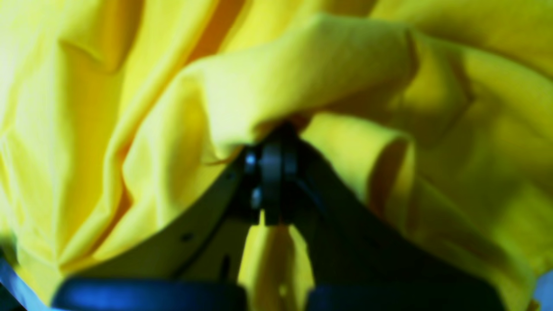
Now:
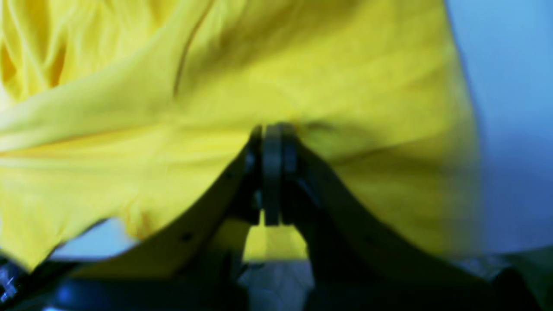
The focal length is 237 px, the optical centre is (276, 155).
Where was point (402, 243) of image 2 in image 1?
on the gripper
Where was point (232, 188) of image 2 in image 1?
on the gripper
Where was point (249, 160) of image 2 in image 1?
on the gripper
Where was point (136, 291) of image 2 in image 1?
on the gripper
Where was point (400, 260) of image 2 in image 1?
on the gripper
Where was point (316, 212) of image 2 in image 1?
on the gripper
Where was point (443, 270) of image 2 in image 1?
on the gripper
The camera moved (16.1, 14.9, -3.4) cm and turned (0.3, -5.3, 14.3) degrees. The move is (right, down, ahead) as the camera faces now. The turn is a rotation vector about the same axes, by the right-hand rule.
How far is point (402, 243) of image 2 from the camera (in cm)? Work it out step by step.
In image 1: it moves with the camera, so can't triangulate
Depth by eye ≈ 5.7 cm
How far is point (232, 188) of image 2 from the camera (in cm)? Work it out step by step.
In image 1: it moves with the camera, so can't triangulate
Depth by eye ≈ 7.8 cm
